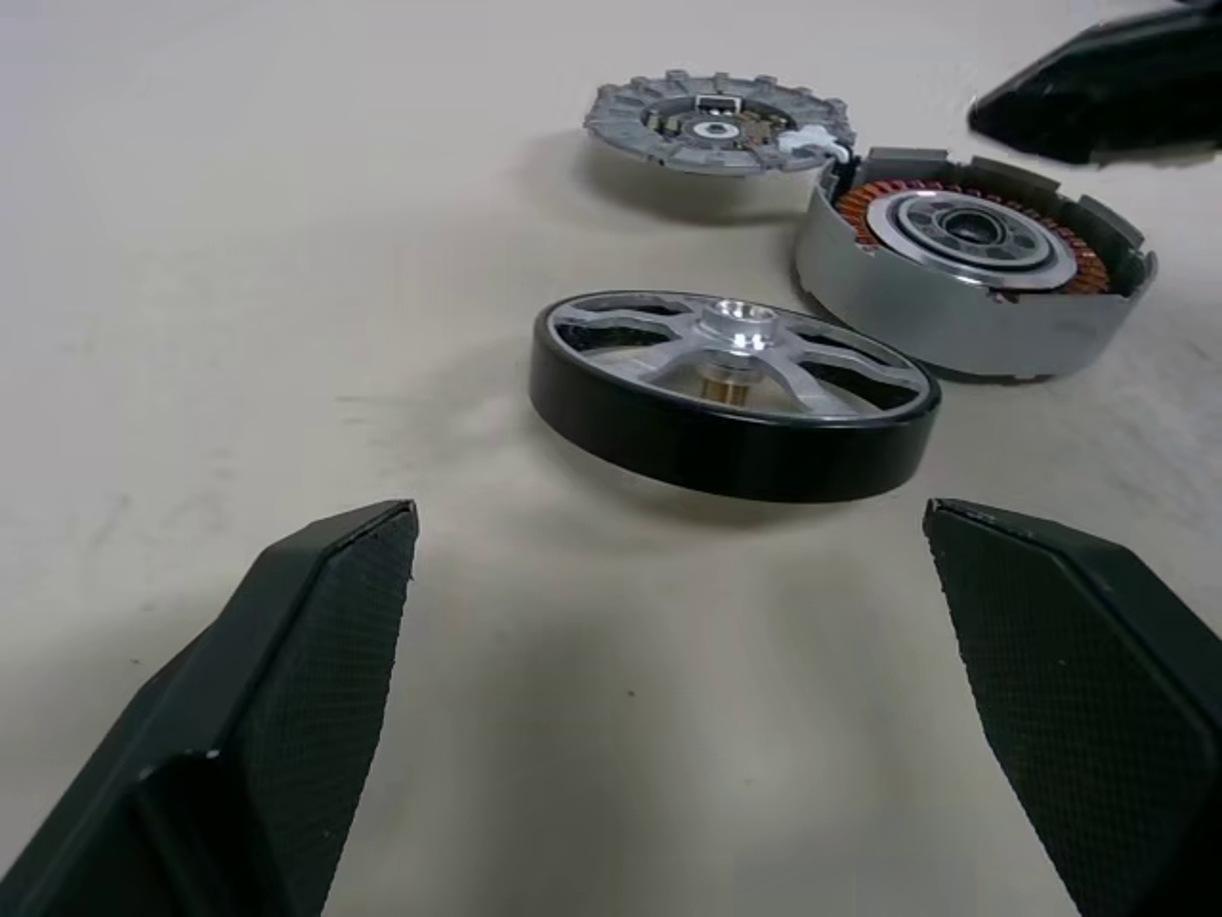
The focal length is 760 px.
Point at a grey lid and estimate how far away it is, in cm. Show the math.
Pixel: (711, 125)
Endpoints: (587, 117), (850, 130)
Size in pixels = √((850 − 587)² + (130 − 117)²) = 263 px
Real size ≈ 8.6 cm
Depth = focal length × real size / size in pixels = 760 × 8.6 / 263 = 24.9 cm
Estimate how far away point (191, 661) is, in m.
0.063
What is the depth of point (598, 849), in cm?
10.7
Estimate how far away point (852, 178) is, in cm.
23.4
